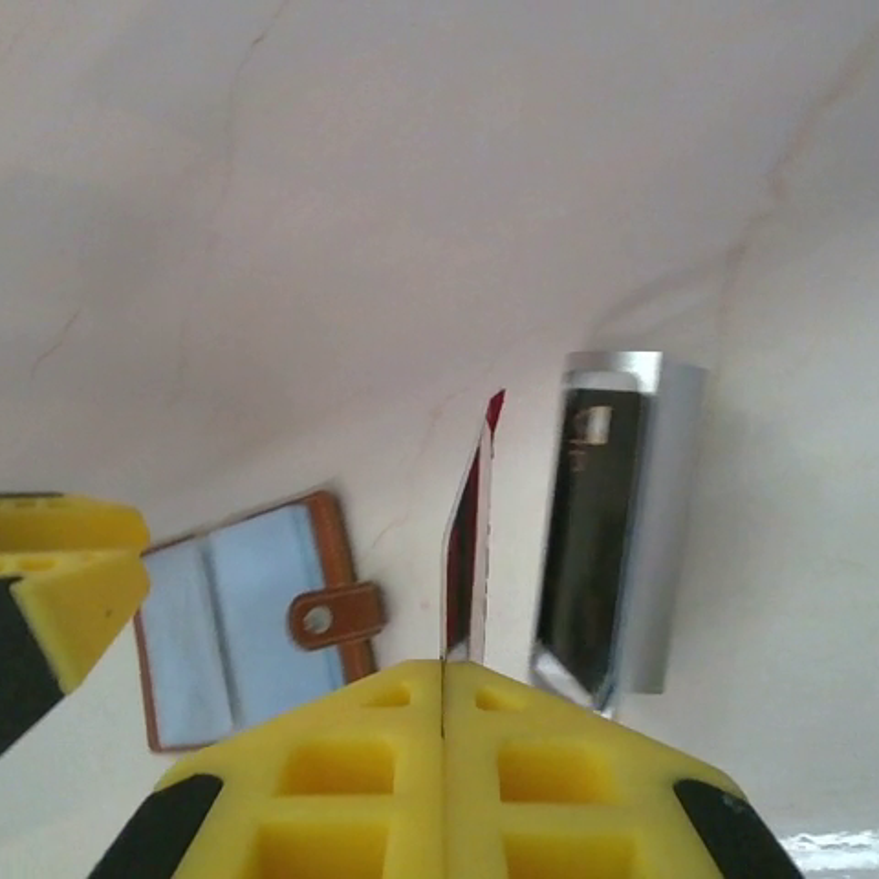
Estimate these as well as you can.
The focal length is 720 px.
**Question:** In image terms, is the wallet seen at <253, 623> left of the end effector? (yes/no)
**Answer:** Yes.

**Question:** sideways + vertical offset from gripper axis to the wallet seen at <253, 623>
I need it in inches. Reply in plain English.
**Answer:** You'd move 3.4 inches left and 6.0 inches down.

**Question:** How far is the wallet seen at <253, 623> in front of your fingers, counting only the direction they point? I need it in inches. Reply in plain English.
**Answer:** 7.4 inches forward.

